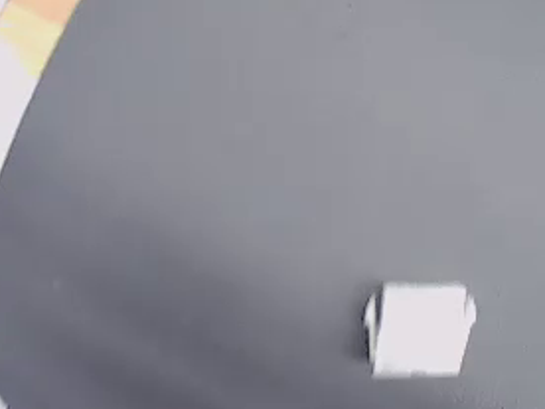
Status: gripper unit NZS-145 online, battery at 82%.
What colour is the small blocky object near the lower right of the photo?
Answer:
The small blocky object is white.
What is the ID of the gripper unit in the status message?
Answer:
NZS-145
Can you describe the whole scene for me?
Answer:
A plain, smooth grey surface fills most of the view, with a darker shadowed area toward the lower left. A small white blocky piece with rounded bumps on its sides sits near the lower right. A bit of something pale with orange and yellow patches shows in the upper left corner.
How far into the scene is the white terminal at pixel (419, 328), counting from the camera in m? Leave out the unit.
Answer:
0.141
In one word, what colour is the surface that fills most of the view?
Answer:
Grey
